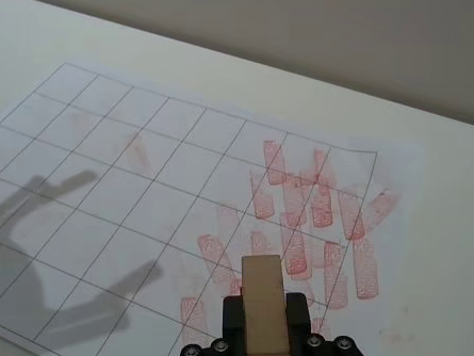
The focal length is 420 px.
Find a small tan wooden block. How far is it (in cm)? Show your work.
Pixel: (267, 349)
Opposite edges: (245, 317), (284, 315)
Size in pixels = √((284 - 245)² + (317 - 315)²) = 39 px
Actual size ≈ 1.5 cm
Distance = focal length × actual size / size in pixels = 420 × 1.5 / 39 = 16.2 cm
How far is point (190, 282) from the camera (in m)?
0.240
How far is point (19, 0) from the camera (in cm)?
39.3
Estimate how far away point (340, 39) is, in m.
0.326
